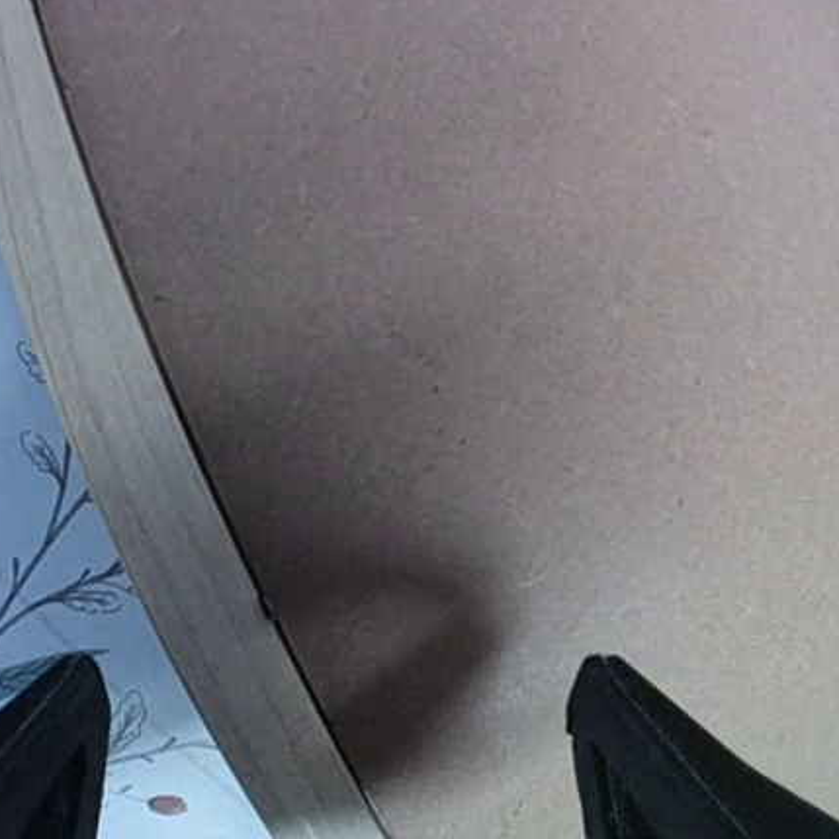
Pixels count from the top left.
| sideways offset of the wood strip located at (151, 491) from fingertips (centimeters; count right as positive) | -2.9 |
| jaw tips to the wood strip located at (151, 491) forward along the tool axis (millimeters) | 19 |
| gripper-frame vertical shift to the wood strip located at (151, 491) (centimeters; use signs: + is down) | -2.6 |
